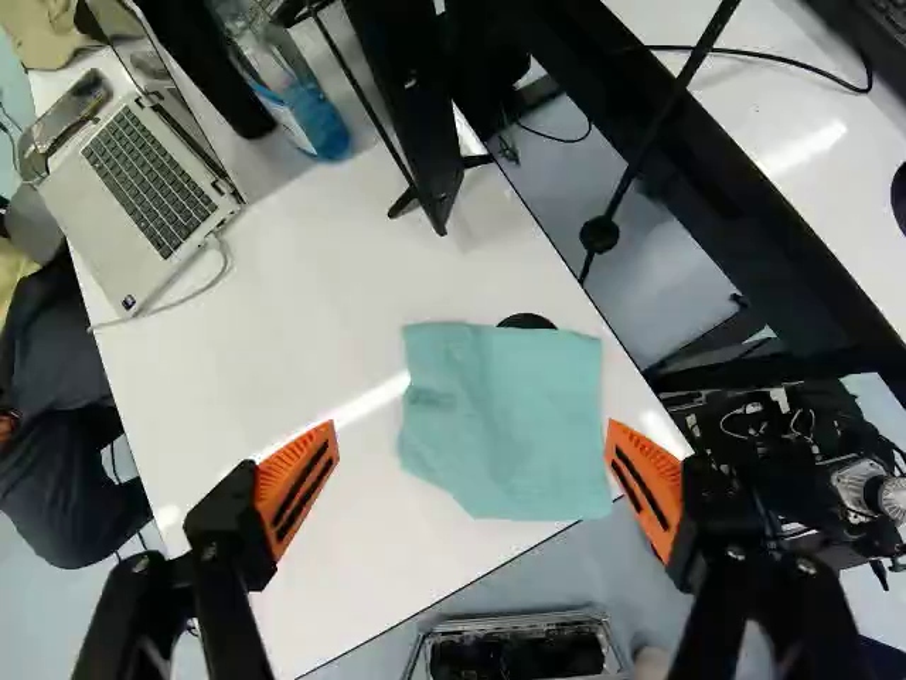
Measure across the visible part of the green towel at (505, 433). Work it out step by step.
True size ≈ 20.8 cm
Edges: (505, 327), (505, 517)
Size in the image = 517 - 327 = 190 px
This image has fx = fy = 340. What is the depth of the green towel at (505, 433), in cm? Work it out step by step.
Depth = focal length × true size / size in the image = 340 × 20.8 / 190 = 37.2 cm
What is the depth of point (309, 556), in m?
0.38
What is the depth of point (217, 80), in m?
0.40
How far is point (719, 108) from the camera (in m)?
0.24
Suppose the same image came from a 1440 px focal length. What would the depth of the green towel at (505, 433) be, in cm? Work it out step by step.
Depth = focal length × true size / size in the image = 1440 × 20.8 / 190 = 157.6 cm
